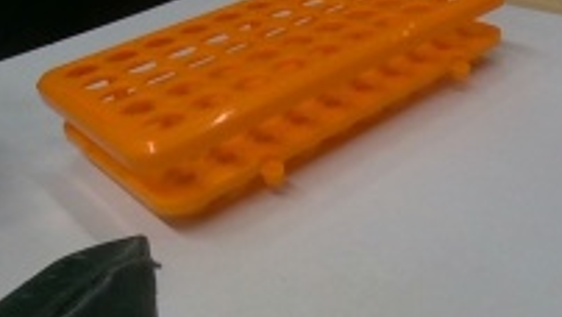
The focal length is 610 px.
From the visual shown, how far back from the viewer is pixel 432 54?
1.137 ft

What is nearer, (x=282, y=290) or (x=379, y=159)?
(x=282, y=290)

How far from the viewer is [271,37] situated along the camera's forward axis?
1.097 ft

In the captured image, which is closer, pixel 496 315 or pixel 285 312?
pixel 496 315

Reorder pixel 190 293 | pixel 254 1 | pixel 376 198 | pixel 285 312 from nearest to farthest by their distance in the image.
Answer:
1. pixel 285 312
2. pixel 190 293
3. pixel 376 198
4. pixel 254 1

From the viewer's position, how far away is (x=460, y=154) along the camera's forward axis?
0.29 metres

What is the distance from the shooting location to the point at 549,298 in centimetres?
20.4

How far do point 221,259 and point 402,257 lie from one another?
0.251 ft

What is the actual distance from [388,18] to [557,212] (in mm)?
148

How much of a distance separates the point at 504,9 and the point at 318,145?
22.1cm

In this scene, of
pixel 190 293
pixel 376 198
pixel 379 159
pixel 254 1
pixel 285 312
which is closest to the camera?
pixel 285 312

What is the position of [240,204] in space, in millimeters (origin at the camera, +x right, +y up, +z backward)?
(-18, -22, -293)

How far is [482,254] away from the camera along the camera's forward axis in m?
0.23

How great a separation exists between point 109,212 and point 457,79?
210 mm

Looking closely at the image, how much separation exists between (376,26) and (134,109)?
13.1cm

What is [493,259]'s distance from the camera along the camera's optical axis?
22.6 centimetres

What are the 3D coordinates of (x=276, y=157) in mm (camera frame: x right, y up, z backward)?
(-1, 0, -290)

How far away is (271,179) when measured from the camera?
286mm

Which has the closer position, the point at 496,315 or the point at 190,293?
the point at 496,315

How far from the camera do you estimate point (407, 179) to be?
0.934 ft

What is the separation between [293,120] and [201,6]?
0.29 metres

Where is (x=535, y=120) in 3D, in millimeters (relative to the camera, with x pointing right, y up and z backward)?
(135, 21, -309)

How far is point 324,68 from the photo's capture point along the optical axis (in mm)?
295
